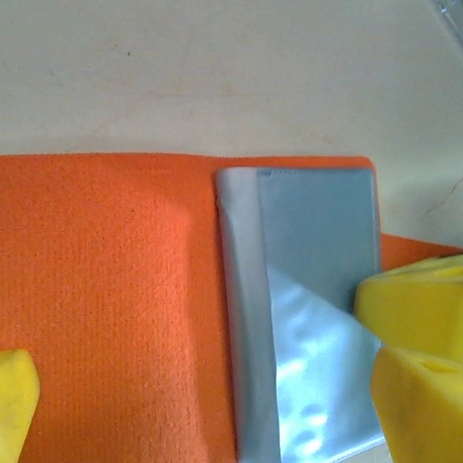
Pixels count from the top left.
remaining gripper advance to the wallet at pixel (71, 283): 0.016 m
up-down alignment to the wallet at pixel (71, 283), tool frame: Up: 0.013 m
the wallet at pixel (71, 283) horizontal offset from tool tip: Left: 0.033 m
